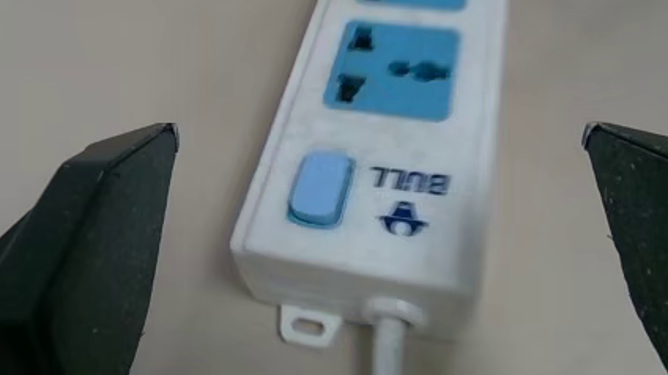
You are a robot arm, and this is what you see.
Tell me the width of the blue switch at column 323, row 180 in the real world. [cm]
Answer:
I'd put it at 1.2 cm.
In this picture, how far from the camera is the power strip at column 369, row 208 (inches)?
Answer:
I'd estimate 5.6 in.
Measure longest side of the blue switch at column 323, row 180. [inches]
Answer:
About 0.7 in, I think.
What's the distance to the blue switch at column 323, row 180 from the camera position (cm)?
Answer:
The camera is 14.6 cm from the blue switch at column 323, row 180.
